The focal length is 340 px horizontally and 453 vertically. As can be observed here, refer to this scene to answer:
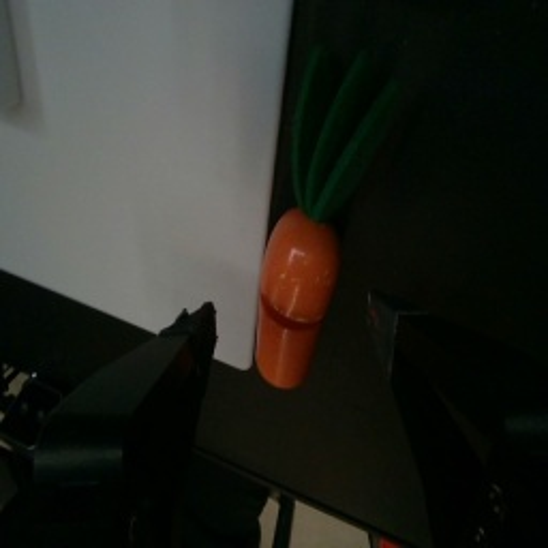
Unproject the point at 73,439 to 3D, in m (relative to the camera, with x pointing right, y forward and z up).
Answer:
(-0.042, 0.071, -0.026)

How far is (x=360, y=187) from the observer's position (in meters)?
0.181

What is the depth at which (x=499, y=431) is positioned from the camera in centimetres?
7.3

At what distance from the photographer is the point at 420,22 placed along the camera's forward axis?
14.3 centimetres

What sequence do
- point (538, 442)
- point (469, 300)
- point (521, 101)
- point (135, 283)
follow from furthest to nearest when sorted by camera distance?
point (135, 283), point (469, 300), point (521, 101), point (538, 442)

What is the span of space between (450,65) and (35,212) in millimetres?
297

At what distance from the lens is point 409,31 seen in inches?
5.71

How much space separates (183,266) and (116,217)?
5.5 cm

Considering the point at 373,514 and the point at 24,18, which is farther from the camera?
the point at 373,514

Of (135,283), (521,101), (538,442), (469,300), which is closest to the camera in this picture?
(538,442)

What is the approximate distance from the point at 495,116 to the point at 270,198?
0.377ft

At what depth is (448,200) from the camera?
168 millimetres

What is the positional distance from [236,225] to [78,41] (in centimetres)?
12.3

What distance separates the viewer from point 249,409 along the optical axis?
29.1 cm

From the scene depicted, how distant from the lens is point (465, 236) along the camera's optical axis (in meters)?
0.172

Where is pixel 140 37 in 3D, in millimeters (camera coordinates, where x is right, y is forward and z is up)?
(-73, 183, 98)

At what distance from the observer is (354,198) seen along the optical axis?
184 millimetres

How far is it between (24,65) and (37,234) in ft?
0.345

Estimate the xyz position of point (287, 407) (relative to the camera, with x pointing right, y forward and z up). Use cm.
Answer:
(1.2, 27.2, -8.1)

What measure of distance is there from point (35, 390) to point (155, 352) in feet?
1.054

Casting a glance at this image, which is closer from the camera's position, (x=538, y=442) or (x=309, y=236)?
(x=538, y=442)

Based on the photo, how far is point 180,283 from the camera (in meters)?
0.249

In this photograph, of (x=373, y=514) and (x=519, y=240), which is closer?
(x=519, y=240)
